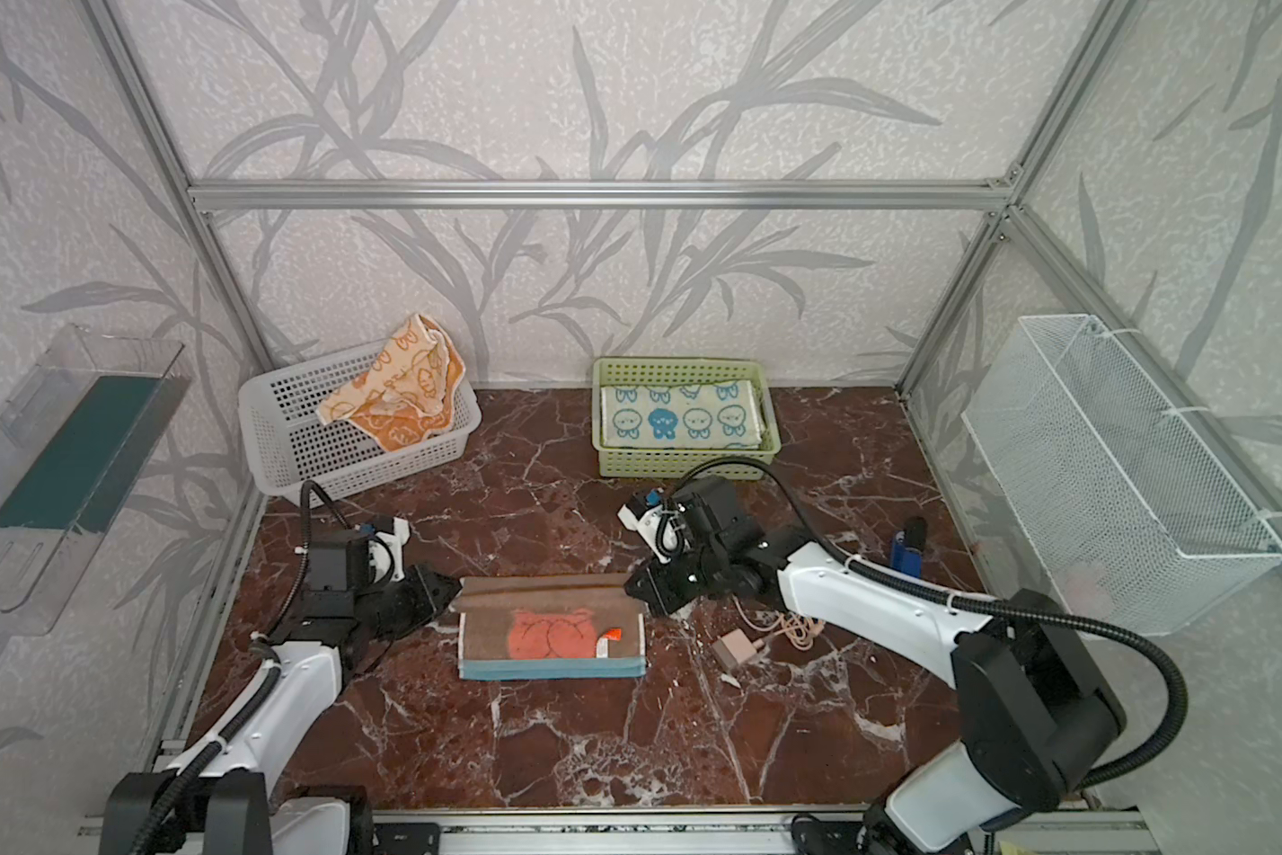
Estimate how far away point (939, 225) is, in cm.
103.9
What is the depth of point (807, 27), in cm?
82.8
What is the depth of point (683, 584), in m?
0.774
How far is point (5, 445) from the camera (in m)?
0.681
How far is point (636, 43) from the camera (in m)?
0.840
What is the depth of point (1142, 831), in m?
0.784
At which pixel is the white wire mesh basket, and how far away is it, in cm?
(1108, 522), 80.7 cm
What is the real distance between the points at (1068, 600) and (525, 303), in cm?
86.7
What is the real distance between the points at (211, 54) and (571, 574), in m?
0.848
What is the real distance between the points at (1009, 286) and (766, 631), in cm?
65.4
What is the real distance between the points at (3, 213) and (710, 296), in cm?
95.6
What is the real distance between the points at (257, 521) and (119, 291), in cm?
39.5
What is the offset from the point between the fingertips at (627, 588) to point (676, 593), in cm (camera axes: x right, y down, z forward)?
5.0, -1.4, -9.5
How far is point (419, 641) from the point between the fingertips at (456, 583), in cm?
12.1
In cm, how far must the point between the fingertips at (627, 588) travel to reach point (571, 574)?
14.0
